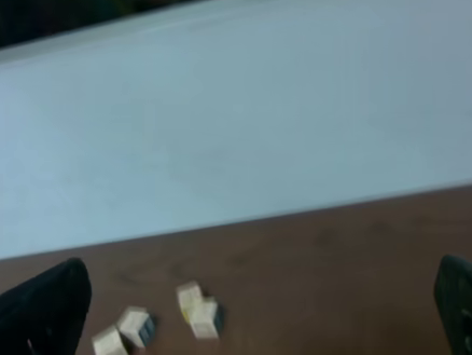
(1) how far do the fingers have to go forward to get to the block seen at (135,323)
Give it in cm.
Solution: 24.2
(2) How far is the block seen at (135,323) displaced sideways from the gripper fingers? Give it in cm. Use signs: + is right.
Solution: -15.4
